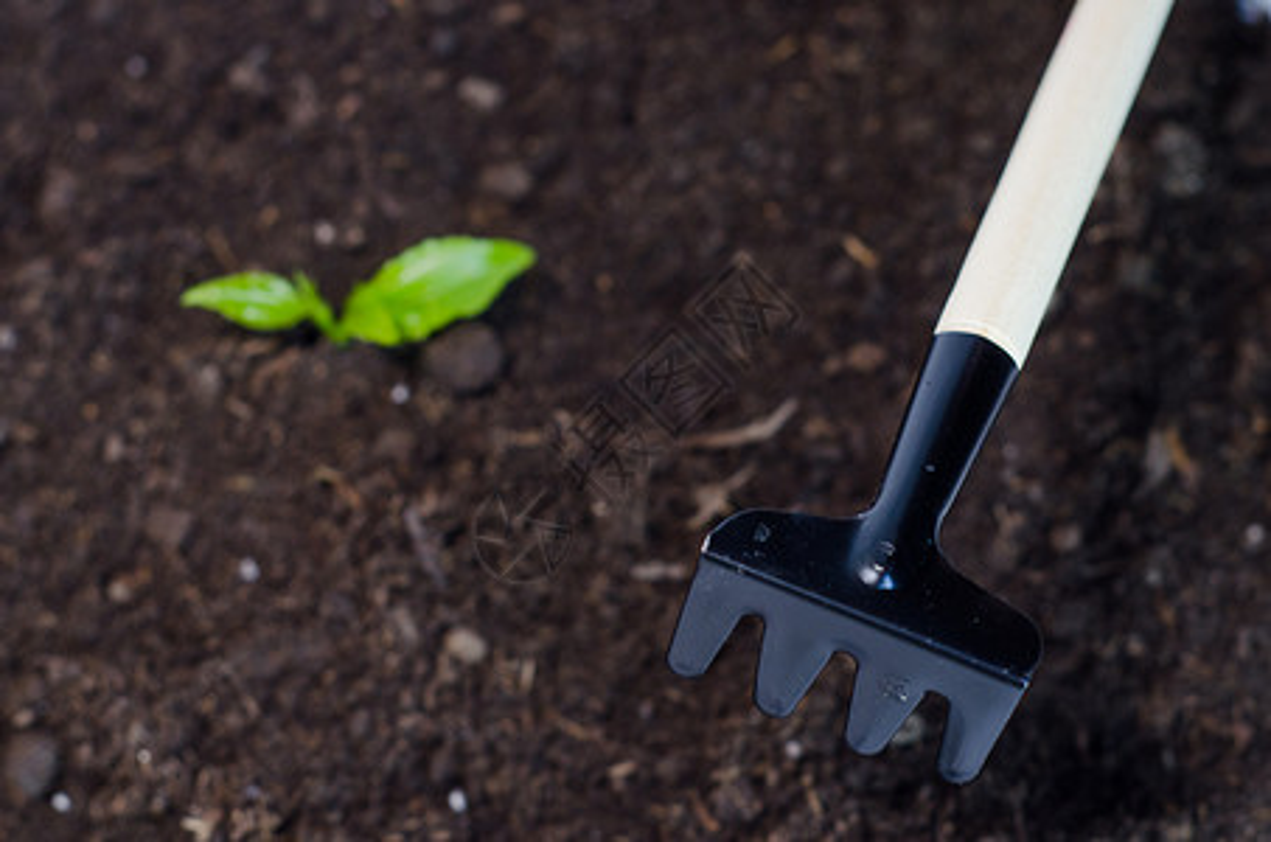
Question: Checking: how far is the black plastic ferrule from my camera right now? Roughly is fine.
Answer: About 26 centimetres

Question: is the rake tine at (787, 666) behind the small pebble in soil at (464, 357) depth-wise
Answer: No

Question: How far is the rake tine at (787, 666) located from the black plastic ferrule at (935, 447)? Roughly is fine.
Answer: About 4 centimetres

Question: distance camera the green seedling
Roughly is fine.
Answer: About 34 centimetres

Question: camera to the black rake head distance pls
Roughly is fine.
Answer: About 26 centimetres

Question: Now find how far the small pebble in soil at (464, 357) is from the green seedling at (377, 298). Roughly is fine.
Answer: About 2 centimetres

Question: Work out how far point (568, 630) is from the camera's viewpoint. Roughly is fine.
Answer: About 33 centimetres

Question: Compute the norm of the vector from the black rake head at (862, 624) to point (1036, 192). Roughly is fine.
Answer: About 7 centimetres

